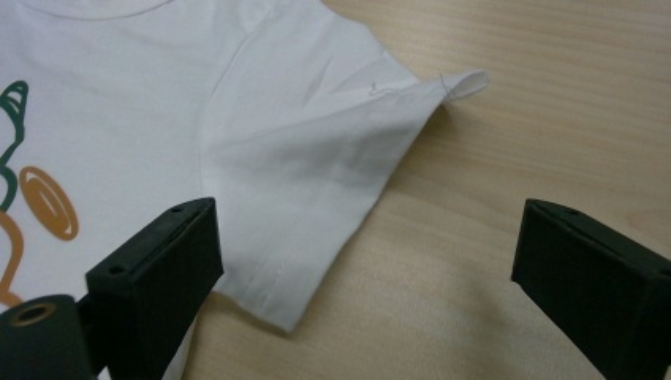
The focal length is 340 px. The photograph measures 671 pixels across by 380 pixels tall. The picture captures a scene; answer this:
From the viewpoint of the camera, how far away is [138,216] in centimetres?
13.2

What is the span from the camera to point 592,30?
0.173 meters

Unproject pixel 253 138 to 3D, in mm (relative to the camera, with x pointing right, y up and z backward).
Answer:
(-34, 23, -148)

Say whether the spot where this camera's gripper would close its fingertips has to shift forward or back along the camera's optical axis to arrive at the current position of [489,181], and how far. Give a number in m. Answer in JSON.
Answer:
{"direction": "forward", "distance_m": 0.022}

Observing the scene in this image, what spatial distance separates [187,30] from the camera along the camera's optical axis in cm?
18.5

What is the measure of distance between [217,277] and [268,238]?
0.035 metres

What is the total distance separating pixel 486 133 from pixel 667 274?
0.311 ft

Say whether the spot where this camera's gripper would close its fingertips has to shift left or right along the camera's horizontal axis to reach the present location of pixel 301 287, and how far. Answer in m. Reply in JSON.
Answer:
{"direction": "left", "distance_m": 0.020}

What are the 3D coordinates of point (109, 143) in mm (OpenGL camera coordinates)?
(-96, 21, -147)

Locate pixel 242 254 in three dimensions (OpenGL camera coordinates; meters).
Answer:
(-0.033, -0.023, -0.123)

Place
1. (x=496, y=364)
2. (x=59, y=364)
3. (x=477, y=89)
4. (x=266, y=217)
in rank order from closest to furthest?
(x=59, y=364)
(x=496, y=364)
(x=266, y=217)
(x=477, y=89)

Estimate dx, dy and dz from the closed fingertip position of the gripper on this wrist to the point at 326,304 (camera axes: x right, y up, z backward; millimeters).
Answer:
(-11, -30, -2)

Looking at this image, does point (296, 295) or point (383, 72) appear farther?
point (383, 72)

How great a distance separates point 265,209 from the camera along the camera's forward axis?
0.132 metres

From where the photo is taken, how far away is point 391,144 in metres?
0.132

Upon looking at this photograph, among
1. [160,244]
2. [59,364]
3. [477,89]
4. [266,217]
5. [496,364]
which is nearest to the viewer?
[59,364]

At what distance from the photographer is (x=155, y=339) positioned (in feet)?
0.216

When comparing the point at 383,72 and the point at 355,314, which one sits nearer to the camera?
the point at 355,314

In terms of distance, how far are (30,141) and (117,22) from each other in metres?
0.084

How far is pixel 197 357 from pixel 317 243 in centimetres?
5.3

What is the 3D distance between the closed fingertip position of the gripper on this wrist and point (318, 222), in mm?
22

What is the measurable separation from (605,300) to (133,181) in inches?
6.03

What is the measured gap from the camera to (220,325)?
11.2cm

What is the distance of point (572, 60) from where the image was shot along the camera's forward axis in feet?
0.538

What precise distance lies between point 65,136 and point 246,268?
0.105 m

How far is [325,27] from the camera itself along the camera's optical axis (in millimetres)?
182
